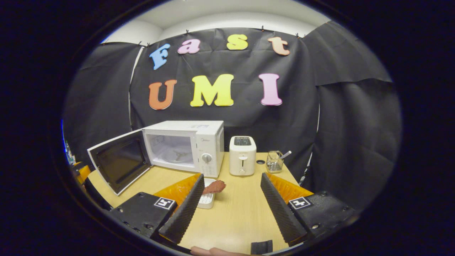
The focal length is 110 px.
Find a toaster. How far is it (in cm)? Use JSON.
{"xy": [242, 145], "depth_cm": 56.1}
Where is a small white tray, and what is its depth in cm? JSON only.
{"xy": [206, 201], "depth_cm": 30.3}
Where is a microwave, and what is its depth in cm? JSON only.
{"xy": [179, 145], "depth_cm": 80.5}
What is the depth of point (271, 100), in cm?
81.8
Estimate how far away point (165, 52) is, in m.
0.728
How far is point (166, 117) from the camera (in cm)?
88.0
